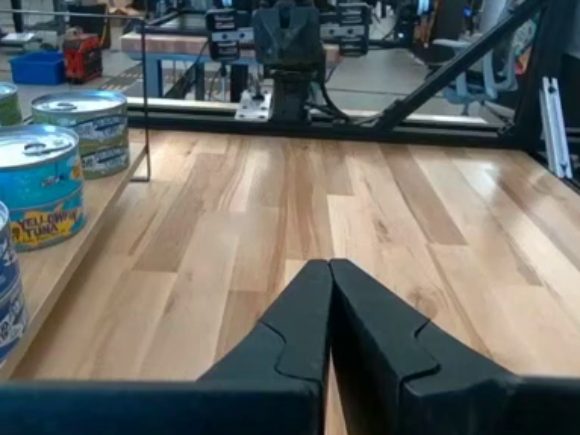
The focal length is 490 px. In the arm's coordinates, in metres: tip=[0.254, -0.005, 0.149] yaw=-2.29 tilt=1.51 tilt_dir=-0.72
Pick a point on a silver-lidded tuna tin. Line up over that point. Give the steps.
Silver-lidded tuna tin: pixel (17, 164)
Going straight down, the gripper lands: below the picture
Gap right in the picture ≈ -0.182 m
Gap up in the picture ≈ 0.201 m
Picture right, in the arm's axes = (cos(yaw), sin(yaw)) = (cos(-2.29), sin(-2.29)) = (-0.659, -0.752)
Picture up, in the arm's axes = (-sin(yaw), cos(yaw)) = (0.752, -0.659)
Move = gap right · picture right + gap up · picture up = -0.182 · (-0.659, -0.752) + 0.201 · (0.752, -0.659) = (0.271, 0.004) m
Goal = tip + move = (0.254, -0.005) + (0.271, 0.004) = (0.525, -0.001) m
Distance to move = √(0.271² + 0.004²) = 0.271 m
Already lined up (within 0.02 m)? 0.271 ≥ 0.02, so no
